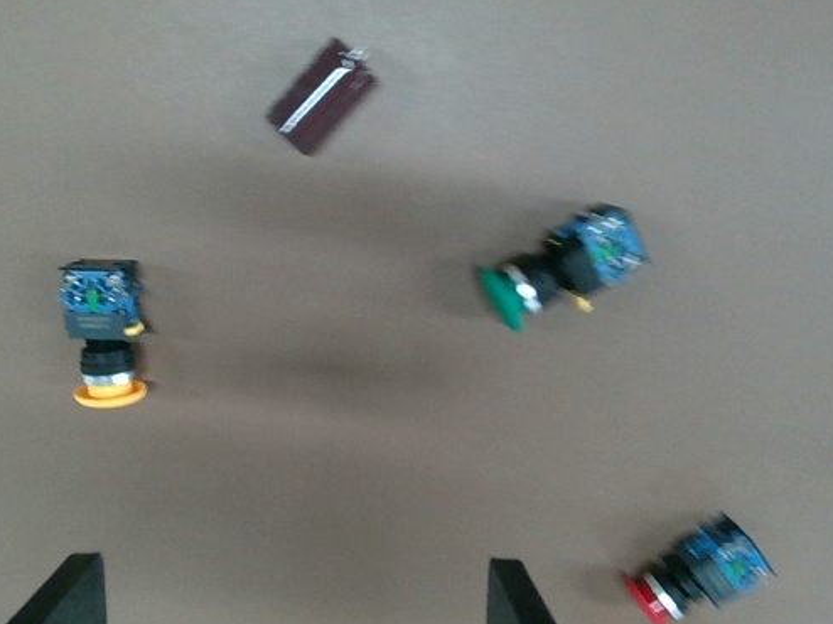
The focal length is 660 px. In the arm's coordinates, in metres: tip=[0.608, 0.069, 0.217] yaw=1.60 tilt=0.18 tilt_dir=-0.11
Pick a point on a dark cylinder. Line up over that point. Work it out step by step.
Dark cylinder: pixel (321, 96)
Spot straight below the gripper: (331, 326)
Gap right in the picture ~ -0.001 m
Gap up in the picture ~ 0.123 m
Picture right, in the arm's axes = (cos(yaw), sin(yaw)) = (cos(1.60), sin(1.60)) = (-0.029, 1.000)
Picture up, in the arm's axes = (-sin(yaw), cos(yaw)) = (-1.000, -0.029)
Move = gap right * picture right + gap up * picture up = -0.001 * (-0.029, 1.000) + 0.123 * (-1.000, -0.029) = (-0.123, -0.005) m
Goal = tip + move = (0.608, 0.069) + (-0.123, -0.005) = (0.485, 0.064) m
Length of the move = sqrt((-0.123)**2 + (-0.005)**2) = 0.123 m
Lined up already (within 0.02 m)? 0.123 >= 0.02, so no
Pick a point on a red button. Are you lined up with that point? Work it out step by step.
Red button: pixel (695, 569)
Spot straight below the gripper: (331, 326)
Gap right in the picture ~ 0.220 m
Gap up in the picture ~ -0.149 m
Picture right, in the arm's axes = (cos(yaw), sin(yaw)) = (cos(1.60), sin(1.60)) = (-0.029, 1.000)
Picture up, in the arm's axes = (-sin(yaw), cos(yaw)) = (-1.000, -0.029)
Move = gap right * picture right + gap up * picture up = 0.220 * (-0.029, 1.000) + (-0.149) * (-1.000, -0.029) = (0.143, 0.224) m
Goal = tip + move = (0.608, 0.069) + (0.143, 0.224) = (0.751, 0.293) m
Length of the move = sqrt(0.143**2 + 0.224**2) = 0.266 m
Lined up (within 0.02 m)? 0.266 >= 0.02, so no
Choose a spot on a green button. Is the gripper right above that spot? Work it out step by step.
Green button: pixel (560, 265)
Spot straight below the gripper: (331, 326)
Gap right in the picture ~ 0.120 m
Gap up in the picture ~ 0.040 m
Picture right, in the arm's axes = (cos(yaw), sin(yaw)) = (cos(1.60), sin(1.60)) = (-0.029, 1.000)
Picture up, in the arm's axes = (-sin(yaw), cos(yaw)) = (-1.000, -0.029)
Move = gap right * picture right + gap up * picture up = 0.120 * (-0.029, 1.000) + 0.040 * (-1.000, -0.029) = (-0.043, 0.119) m
Goal = tip + move = (0.608, 0.069) + (-0.043, 0.119) = (0.565, 0.188) m
Length of the move = sqrt((-0.043)**2 + 0.119**2) = 0.127 m
Lined up (within 0.02 m)? 0.127 >= 0.02, so no
